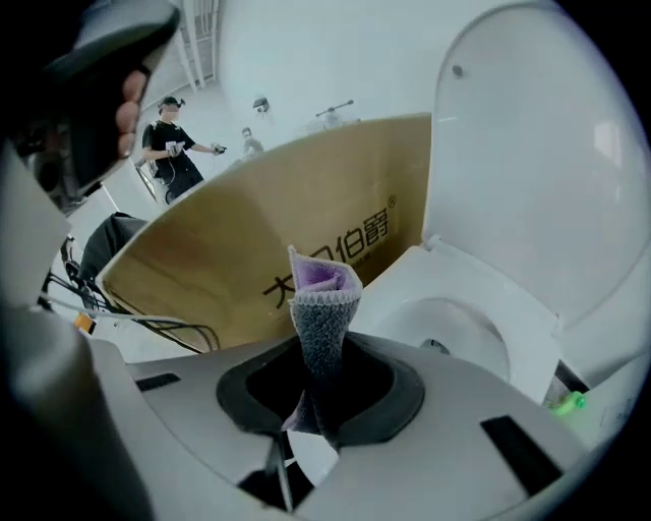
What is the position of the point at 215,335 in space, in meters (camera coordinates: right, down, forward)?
(-0.237, 0.167, 0.266)

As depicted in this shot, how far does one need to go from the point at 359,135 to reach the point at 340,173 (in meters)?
0.077

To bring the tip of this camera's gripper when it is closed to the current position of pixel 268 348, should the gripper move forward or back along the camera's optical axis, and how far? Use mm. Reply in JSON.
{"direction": "back", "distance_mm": 34}

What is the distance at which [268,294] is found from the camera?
291 millimetres

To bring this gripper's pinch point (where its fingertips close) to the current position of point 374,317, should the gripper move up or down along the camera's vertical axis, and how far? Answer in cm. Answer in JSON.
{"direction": "down", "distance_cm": 5.0}

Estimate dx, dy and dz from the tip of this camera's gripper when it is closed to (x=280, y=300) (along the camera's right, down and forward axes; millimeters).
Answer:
(-90, 40, 208)

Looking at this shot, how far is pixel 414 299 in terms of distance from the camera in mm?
242

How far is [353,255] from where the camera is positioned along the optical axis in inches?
14.64

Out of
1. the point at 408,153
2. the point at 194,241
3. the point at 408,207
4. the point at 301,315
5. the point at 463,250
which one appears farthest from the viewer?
the point at 408,207

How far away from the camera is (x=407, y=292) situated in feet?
0.826

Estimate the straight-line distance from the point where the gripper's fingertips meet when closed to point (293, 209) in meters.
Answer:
0.192

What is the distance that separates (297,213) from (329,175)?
0.083 m

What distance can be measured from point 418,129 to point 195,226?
492 mm

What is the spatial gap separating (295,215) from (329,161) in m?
0.104

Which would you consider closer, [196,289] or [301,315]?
[301,315]

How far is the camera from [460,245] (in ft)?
0.753

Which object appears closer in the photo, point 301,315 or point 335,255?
point 301,315

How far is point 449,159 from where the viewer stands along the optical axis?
0.172m

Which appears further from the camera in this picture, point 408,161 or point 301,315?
point 408,161

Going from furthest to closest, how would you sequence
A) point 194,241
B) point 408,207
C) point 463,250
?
point 408,207
point 463,250
point 194,241

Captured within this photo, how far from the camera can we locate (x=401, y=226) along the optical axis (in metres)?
0.422

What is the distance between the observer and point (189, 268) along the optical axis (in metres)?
0.190

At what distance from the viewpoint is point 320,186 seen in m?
0.243

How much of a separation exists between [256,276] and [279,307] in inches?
3.95

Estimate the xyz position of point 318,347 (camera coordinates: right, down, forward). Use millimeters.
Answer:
(-4, 53, 82)

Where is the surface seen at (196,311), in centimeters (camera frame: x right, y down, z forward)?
(-23.8, 10.1, 22.5)

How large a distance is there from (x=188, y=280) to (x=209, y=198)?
136mm
